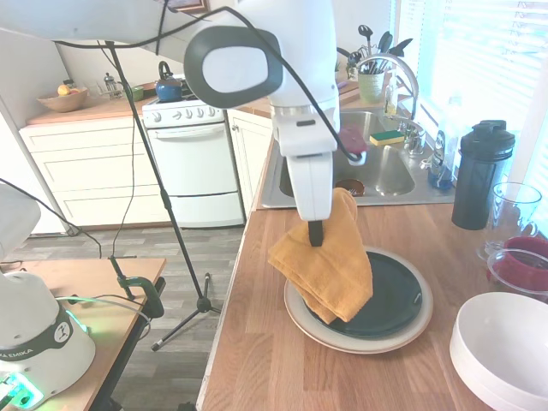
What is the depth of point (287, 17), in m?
0.346
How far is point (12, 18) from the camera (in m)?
0.330
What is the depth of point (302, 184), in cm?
37.8
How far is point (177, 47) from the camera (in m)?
0.453
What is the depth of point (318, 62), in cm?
36.6
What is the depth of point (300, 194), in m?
0.383
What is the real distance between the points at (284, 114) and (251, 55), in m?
0.081
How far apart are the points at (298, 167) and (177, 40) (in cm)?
25.0
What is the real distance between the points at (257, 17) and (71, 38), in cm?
22.0
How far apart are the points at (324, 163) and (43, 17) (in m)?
0.329
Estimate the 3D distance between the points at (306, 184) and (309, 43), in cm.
15.2
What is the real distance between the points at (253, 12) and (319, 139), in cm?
15.2
